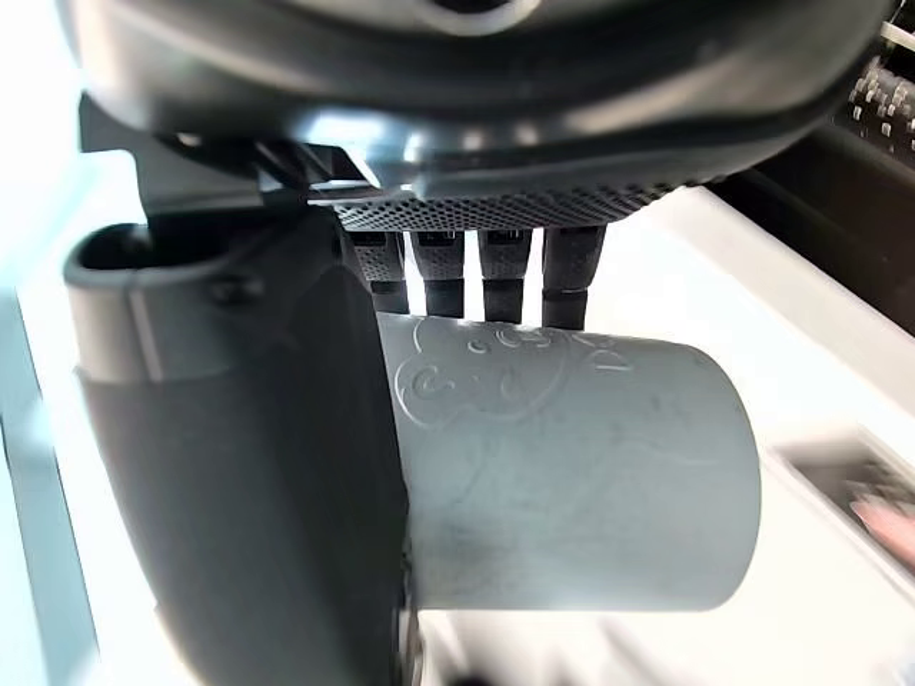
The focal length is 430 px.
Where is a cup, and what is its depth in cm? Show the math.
Position in the image: (572, 473)
Opposite edges: (567, 610), (570, 331)
Span in pixels = √((570 − 567)² + (610 − 331)²) = 279 px
Real span ≈ 6.3 cm
Distance = focal length × real span / span in pixels = 430 × 6.3 / 279 = 9.7 cm
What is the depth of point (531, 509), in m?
0.09
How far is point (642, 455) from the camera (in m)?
0.10
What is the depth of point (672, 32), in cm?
3.9
